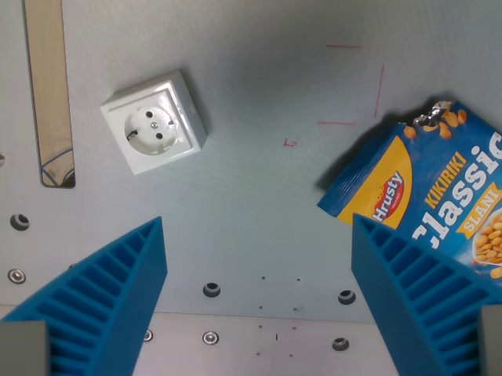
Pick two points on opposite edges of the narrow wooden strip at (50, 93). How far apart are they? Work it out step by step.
Physical size ≈ 3.1 cm
Edges: (32, 95), (68, 92)
Size in pixels = √((68 − 32)² + (95 − 92)²) = 36 px
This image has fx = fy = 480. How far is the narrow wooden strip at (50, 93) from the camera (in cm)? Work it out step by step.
Distance = focal length × physical size ÷ size in pixels = 480 × 3.1 ÷ 36 = 41.3 cm
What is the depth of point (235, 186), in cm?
45.4
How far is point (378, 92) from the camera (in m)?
0.418
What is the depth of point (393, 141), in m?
0.403
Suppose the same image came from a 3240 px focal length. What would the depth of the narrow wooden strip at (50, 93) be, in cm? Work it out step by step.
Distance = focal length × physical size ÷ size in pixels = 3240 × 3.1 ÷ 36 = 279.0 cm
